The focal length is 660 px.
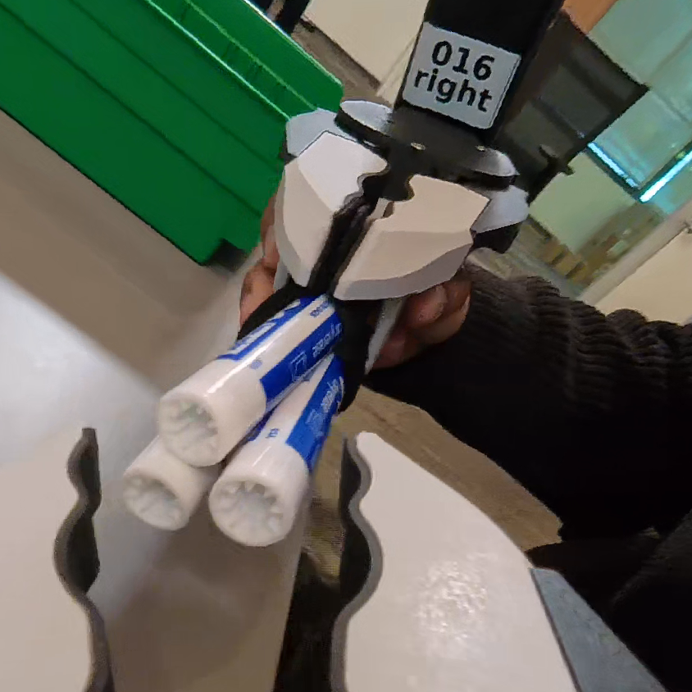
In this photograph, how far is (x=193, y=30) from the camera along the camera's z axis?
55.8cm

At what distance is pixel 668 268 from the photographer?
12.748 feet

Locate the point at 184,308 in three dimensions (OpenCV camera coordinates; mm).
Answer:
(-95, -18, 379)

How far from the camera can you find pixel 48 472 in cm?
10.1

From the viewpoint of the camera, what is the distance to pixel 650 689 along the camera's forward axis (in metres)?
0.075

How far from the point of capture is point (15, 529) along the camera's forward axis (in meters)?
0.087

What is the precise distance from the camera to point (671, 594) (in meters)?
0.278

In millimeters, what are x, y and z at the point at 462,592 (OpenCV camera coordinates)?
(15, 33, 87)

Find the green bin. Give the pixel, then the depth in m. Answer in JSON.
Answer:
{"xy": [56, 37], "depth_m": 0.377}

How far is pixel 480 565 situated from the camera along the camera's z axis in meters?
0.092

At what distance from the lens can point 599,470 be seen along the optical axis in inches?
16.24
